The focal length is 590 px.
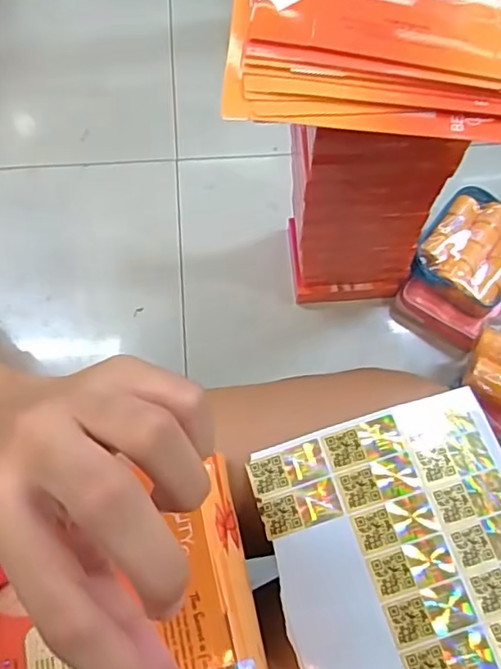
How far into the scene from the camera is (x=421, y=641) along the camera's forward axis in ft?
0.856

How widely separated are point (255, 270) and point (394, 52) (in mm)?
446

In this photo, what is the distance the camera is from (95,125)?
2.820 ft

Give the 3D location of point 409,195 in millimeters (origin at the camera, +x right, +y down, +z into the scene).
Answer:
(151, -131, 554)

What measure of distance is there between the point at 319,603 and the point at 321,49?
1.059ft

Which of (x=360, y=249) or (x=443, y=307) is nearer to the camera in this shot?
(x=360, y=249)

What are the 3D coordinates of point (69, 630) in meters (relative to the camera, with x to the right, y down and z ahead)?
(-0.045, 0.074, 0.146)

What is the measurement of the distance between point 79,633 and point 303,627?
0.154 metres

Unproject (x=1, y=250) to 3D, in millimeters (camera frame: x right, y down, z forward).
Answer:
(-366, -123, 872)

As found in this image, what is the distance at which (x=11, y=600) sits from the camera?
265 millimetres

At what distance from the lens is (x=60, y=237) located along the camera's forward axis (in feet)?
2.853

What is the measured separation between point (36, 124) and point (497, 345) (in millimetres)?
708

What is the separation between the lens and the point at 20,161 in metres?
0.860

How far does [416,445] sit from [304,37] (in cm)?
26.2

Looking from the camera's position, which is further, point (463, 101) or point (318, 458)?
point (463, 101)

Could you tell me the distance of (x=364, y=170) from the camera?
52.2 cm

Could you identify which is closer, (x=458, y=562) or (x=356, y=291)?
(x=458, y=562)

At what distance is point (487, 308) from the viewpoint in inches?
28.32

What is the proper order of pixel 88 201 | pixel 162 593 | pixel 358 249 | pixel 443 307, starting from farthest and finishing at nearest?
1. pixel 88 201
2. pixel 443 307
3. pixel 358 249
4. pixel 162 593

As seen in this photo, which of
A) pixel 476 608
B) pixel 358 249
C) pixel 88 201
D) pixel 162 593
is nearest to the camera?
pixel 162 593

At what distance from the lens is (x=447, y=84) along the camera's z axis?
372 mm

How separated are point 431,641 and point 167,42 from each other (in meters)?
0.882

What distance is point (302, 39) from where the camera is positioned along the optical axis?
0.375m
